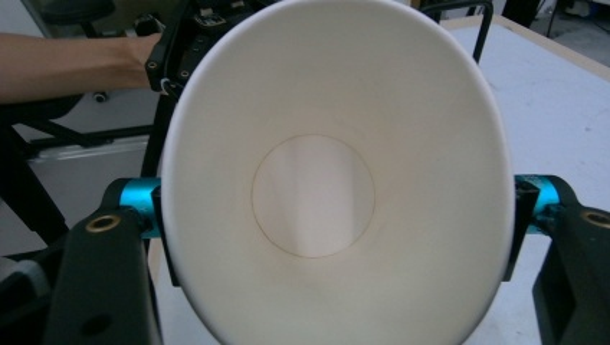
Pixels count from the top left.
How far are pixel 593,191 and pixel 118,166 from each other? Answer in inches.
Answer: 58.2 inches
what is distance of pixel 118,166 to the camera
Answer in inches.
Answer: 51.9 inches
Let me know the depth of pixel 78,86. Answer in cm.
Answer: 32.0 centimeters
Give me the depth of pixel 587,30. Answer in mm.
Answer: 1886 millimeters
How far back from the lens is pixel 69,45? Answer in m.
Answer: 0.310 meters
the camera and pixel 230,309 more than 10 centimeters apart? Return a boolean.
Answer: false
